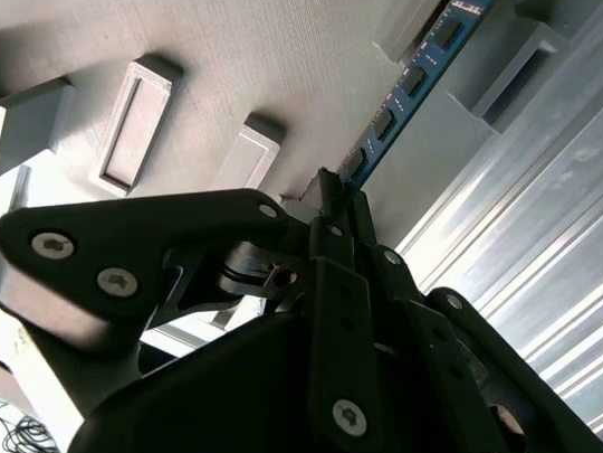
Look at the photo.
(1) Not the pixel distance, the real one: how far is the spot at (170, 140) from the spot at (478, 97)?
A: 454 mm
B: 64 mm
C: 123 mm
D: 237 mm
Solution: C
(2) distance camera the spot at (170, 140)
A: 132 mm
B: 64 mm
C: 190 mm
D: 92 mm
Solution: C
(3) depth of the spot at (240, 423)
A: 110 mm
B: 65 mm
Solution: B
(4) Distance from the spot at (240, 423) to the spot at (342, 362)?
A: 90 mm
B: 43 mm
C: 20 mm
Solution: C
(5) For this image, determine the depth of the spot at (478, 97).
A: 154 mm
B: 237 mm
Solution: A
